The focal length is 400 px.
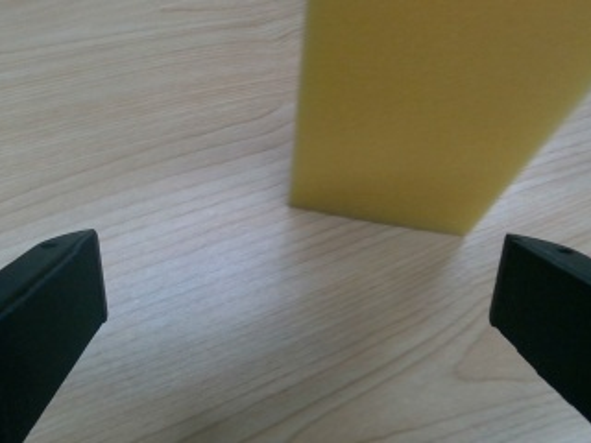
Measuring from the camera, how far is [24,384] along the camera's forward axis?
0.195ft

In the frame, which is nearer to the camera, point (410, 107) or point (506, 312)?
point (506, 312)

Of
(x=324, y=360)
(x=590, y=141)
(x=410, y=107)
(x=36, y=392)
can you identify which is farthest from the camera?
(x=590, y=141)

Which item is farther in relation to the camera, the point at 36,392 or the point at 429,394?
the point at 429,394

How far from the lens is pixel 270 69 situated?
20.0 cm

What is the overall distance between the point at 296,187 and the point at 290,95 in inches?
2.53

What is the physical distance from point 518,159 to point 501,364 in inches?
2.60

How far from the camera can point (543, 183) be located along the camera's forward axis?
175 millimetres

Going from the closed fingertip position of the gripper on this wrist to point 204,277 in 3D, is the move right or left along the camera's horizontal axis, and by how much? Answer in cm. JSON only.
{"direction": "left", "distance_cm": 3.2}

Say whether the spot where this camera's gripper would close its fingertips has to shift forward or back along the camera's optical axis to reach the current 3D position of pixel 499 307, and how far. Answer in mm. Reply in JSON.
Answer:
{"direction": "back", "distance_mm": 22}

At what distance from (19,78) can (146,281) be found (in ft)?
0.438

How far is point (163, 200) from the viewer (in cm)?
15.7

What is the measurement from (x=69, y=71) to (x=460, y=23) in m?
0.183

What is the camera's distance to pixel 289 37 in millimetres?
214

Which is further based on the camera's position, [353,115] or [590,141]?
[590,141]

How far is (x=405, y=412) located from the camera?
126mm

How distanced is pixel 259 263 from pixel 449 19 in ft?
0.310

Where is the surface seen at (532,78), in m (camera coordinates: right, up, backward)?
(0.055, 0.033, -0.098)

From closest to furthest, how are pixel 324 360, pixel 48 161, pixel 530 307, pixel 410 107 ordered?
pixel 530 307 → pixel 410 107 → pixel 324 360 → pixel 48 161

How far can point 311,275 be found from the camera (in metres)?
0.146

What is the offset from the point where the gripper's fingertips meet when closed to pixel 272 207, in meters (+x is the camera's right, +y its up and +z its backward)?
(-0.009, 0.013, -0.046)

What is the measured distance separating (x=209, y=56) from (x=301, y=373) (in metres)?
0.160

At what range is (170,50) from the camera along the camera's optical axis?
8.00 inches

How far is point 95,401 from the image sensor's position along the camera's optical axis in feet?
0.390

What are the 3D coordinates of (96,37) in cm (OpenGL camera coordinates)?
(-10.7, 9.9, -20.5)

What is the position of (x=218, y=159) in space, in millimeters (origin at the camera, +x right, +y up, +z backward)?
(-33, 26, -170)

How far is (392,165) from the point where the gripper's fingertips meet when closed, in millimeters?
44
